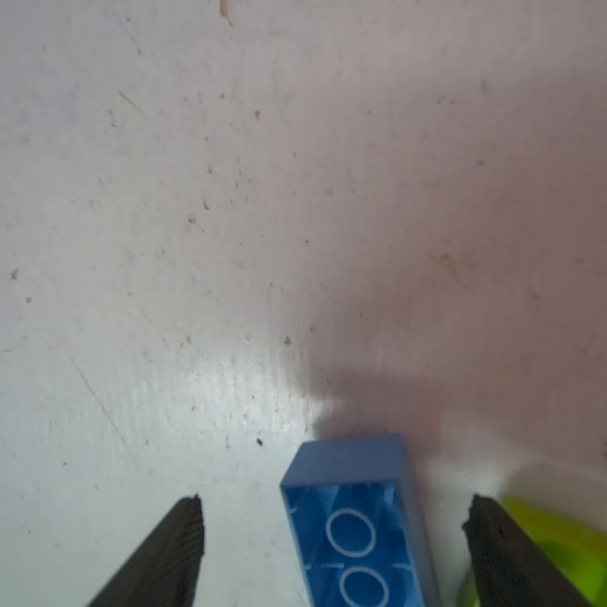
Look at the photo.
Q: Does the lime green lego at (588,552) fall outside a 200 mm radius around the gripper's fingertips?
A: no
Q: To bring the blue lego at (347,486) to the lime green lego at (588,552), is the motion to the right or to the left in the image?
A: right
